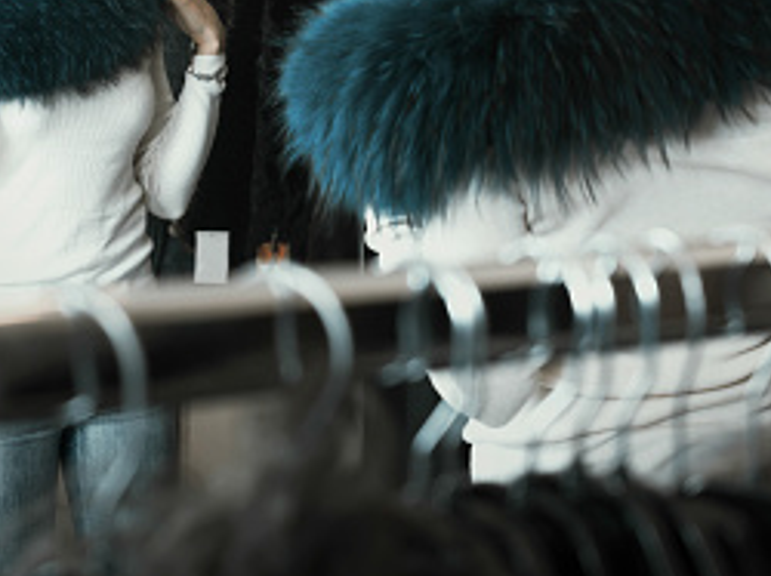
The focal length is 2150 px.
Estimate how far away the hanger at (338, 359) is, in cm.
89.3
